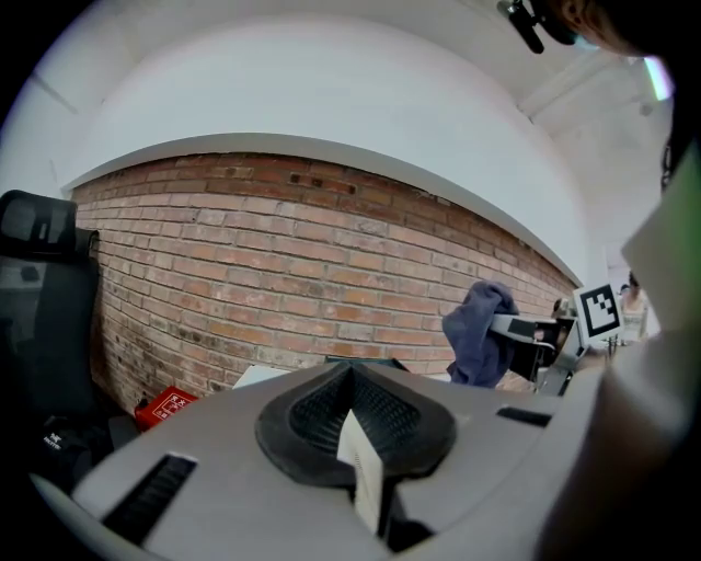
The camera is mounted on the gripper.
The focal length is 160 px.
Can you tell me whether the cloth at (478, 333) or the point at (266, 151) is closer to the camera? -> the cloth at (478, 333)
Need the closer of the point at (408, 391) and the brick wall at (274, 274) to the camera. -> the point at (408, 391)
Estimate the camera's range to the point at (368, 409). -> about 8.5cm
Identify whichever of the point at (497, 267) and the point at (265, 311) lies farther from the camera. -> the point at (497, 267)
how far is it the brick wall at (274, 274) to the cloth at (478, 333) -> about 51.6cm
